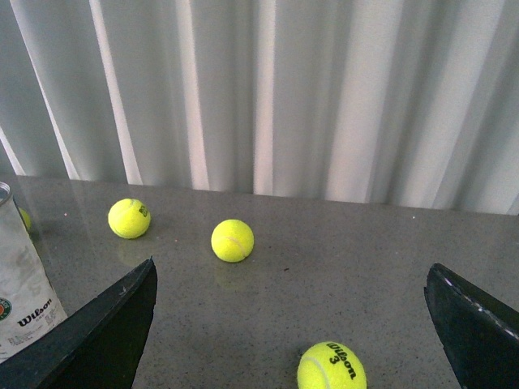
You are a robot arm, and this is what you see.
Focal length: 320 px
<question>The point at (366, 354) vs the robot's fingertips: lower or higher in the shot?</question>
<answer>In the shot, the point at (366, 354) appears lower than the robot's fingertips.</answer>
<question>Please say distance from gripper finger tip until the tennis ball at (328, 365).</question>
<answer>0.250 m, roughly.</answer>
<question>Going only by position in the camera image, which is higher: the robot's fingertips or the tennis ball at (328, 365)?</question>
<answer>In the camera image, the robot's fingertips appear higher than the tennis ball at (328, 365).</answer>
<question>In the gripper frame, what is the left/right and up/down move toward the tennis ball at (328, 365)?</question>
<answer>It's 0.057 m to the right and 0.218 m down.</answer>
